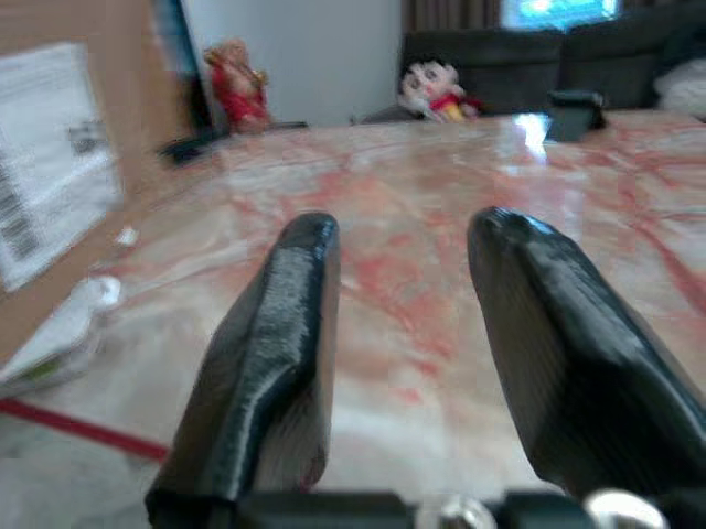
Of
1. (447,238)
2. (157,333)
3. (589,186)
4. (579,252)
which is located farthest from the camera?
(589,186)

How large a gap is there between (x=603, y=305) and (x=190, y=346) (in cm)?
28.6

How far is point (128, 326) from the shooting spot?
0.33 meters

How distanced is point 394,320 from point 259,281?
23.9 centimetres

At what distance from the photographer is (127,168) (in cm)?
23.0

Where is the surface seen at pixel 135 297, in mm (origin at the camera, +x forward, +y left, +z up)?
(376, 183, -35)

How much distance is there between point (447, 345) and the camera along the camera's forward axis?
0.888ft

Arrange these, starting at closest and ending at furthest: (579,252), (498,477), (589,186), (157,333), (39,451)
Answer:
(579,252) → (498,477) → (39,451) → (157,333) → (589,186)

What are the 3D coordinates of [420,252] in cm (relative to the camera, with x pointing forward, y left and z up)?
(38.5, -5.9, 0.3)

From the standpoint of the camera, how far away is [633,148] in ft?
1.96

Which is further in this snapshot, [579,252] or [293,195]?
[293,195]

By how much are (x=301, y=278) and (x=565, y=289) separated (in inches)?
1.52

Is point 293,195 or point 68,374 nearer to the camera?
point 68,374

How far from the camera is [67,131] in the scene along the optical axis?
19.3 centimetres

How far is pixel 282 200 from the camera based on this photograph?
567 mm

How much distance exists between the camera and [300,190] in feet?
1.96

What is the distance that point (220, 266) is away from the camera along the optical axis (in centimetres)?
41.2

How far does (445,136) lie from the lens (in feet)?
2.60

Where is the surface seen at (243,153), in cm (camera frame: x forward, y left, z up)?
(86.4, 21.1, 19.8)

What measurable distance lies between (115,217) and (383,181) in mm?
408

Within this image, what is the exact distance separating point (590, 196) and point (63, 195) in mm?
461

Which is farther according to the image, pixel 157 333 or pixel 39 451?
pixel 157 333

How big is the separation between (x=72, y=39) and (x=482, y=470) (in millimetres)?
258
